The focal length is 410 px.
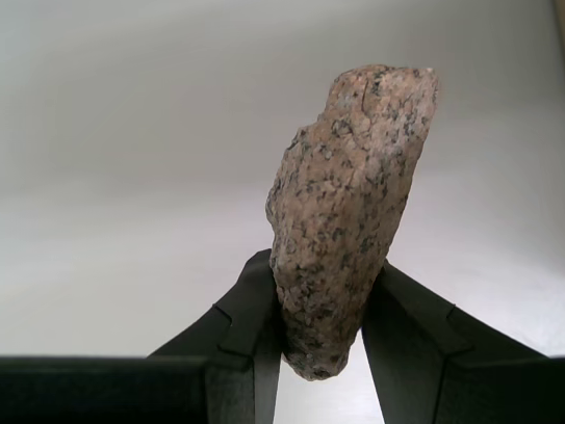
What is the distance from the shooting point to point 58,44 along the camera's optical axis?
19.6cm

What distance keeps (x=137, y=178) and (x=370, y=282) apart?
0.140 m

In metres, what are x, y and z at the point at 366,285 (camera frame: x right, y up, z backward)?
(0.017, -0.015, -0.085)

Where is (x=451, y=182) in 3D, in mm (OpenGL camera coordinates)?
(81, 14, -195)

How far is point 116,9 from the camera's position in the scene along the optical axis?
184 mm

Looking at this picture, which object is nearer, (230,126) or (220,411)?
(220,411)

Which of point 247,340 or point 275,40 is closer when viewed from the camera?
point 247,340

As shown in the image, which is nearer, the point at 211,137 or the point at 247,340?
the point at 247,340

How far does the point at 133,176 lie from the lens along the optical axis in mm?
189

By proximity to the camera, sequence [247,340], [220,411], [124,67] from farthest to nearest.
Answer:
[124,67]
[247,340]
[220,411]

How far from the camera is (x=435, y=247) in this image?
0.197m

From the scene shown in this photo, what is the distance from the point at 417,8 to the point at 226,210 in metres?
0.131

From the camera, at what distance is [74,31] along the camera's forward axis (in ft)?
0.634

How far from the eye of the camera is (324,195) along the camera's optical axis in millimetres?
72

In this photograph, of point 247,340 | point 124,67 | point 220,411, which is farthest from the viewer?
point 124,67

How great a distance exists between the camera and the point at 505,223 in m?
0.197

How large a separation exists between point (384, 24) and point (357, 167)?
14.6 cm

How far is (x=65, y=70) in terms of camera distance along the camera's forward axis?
0.642 ft

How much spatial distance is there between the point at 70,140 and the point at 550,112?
0.234 metres

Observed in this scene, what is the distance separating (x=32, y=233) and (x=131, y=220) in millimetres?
62

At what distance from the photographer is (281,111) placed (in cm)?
19.0

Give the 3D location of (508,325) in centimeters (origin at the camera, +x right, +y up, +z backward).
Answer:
(11.0, -5.6, -19.9)

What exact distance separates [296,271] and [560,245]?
182 mm
